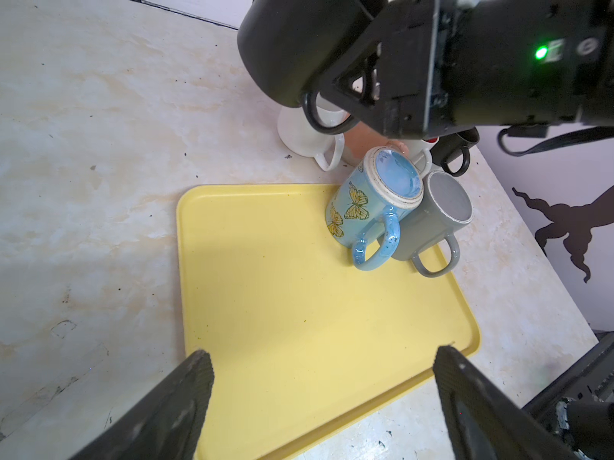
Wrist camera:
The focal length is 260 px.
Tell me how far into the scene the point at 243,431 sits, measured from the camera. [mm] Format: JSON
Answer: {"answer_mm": 238}
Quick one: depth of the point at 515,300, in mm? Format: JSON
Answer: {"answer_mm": 451}
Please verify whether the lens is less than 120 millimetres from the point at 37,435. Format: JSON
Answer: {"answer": false}
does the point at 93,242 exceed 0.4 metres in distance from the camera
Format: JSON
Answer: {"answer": false}
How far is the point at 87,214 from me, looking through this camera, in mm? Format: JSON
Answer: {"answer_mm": 272}
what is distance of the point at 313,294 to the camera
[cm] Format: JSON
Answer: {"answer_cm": 31.6}
